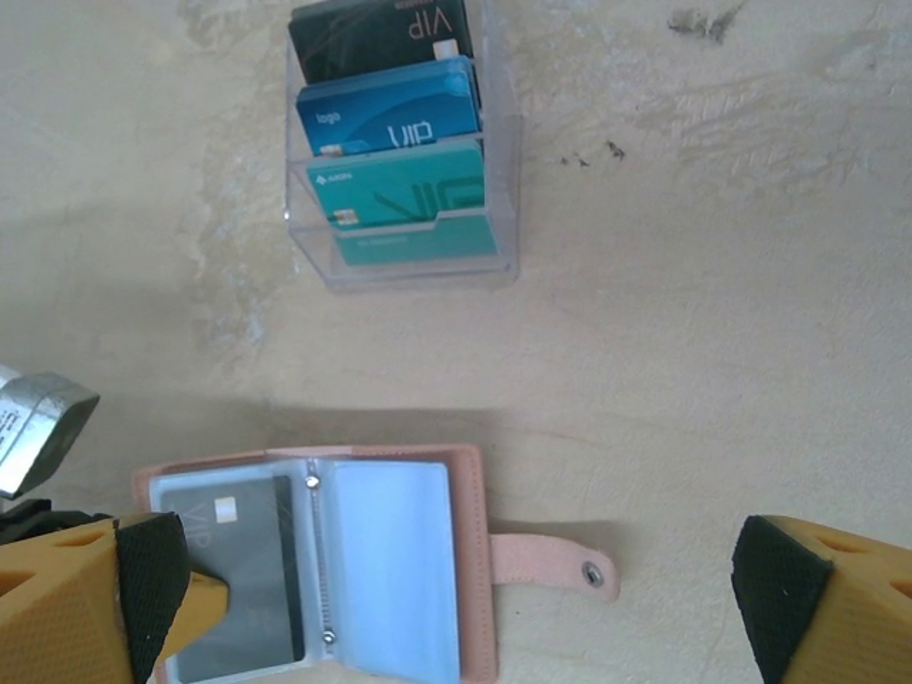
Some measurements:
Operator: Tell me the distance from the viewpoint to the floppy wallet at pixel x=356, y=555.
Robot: Around 25.1 centimetres
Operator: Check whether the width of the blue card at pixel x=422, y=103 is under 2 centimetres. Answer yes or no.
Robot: No
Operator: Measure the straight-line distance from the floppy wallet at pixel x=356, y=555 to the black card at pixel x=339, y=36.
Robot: Around 23.9 centimetres
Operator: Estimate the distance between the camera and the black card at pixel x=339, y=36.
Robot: Around 26.1 centimetres
